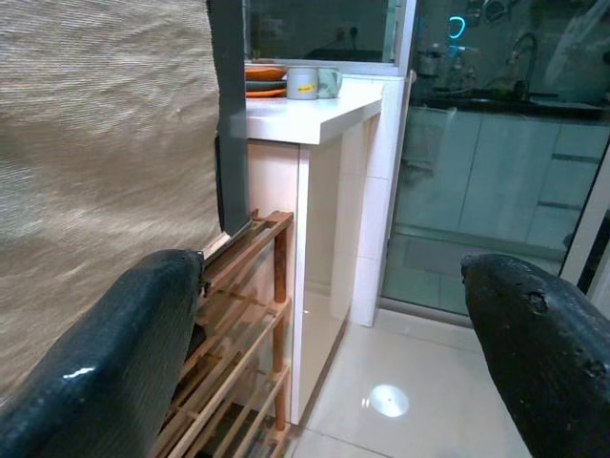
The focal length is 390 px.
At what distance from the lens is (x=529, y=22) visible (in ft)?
3.535

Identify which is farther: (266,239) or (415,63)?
(415,63)

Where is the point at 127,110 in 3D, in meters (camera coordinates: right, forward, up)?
(-0.145, 0.309, 0.092)

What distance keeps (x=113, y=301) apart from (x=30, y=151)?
0.236 m

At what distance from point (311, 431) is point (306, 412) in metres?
0.048

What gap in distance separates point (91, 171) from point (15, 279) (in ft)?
0.294

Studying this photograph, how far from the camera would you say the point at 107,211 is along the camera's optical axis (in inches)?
12.16

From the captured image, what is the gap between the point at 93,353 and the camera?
5.7cm

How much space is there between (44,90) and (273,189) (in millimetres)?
470

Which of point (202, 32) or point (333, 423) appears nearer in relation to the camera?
point (202, 32)

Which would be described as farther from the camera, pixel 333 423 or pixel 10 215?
pixel 333 423

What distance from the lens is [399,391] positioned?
41.74 inches

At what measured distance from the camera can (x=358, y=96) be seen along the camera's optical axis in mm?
1027

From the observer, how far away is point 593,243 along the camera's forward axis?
110.6cm

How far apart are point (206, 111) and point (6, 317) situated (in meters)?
0.258

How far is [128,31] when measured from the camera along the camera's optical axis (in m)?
0.300

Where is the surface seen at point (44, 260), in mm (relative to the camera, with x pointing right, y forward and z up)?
(-180, 263, -24)

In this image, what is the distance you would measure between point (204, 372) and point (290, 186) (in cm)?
33.7

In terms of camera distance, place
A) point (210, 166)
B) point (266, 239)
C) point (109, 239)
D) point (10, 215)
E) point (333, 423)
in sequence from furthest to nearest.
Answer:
point (333, 423), point (266, 239), point (210, 166), point (109, 239), point (10, 215)

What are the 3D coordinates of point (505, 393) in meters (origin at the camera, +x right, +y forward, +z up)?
(0.042, 0.081, -0.036)

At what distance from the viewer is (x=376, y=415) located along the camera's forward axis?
99.3 cm

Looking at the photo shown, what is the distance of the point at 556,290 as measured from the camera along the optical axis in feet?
0.234

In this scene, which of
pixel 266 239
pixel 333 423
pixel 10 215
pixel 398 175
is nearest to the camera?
pixel 10 215
